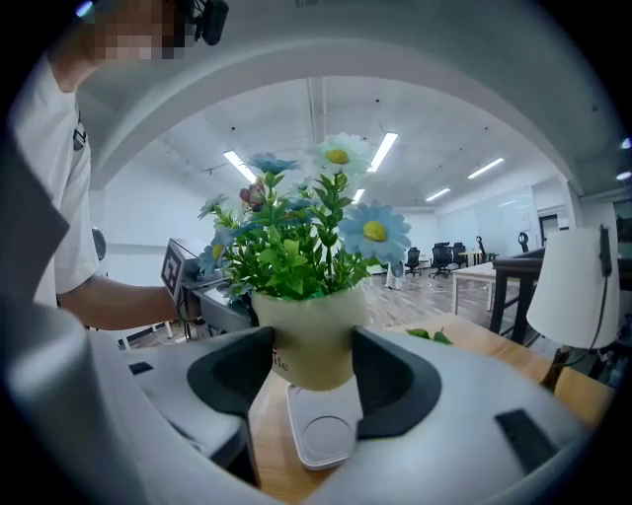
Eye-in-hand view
Which is further into the scene, the surface at (x=414, y=210) or the surface at (x=427, y=297)? Answer: The surface at (x=414, y=210)
Estimate depth: the surface at (x=372, y=117). In feet, please. Answer: Approximately 6.6 feet
What's the camera's distance to the surface at (x=219, y=146)? In feet, please. Answer: Approximately 7.0 feet
How far does the surface at (x=194, y=190) lie from the point of view of this shot? In feet, please. Answer: Approximately 9.0 feet
